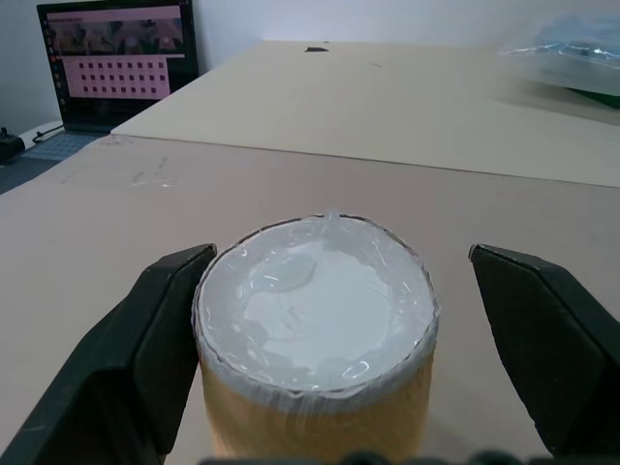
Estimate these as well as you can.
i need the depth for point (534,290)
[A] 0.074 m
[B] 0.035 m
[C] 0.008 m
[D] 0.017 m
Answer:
A
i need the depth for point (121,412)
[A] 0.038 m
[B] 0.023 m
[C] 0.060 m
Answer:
C
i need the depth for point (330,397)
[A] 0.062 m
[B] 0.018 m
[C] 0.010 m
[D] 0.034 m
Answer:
A
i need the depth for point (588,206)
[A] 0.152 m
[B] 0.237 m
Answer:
B
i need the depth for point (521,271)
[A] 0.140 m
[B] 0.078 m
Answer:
B
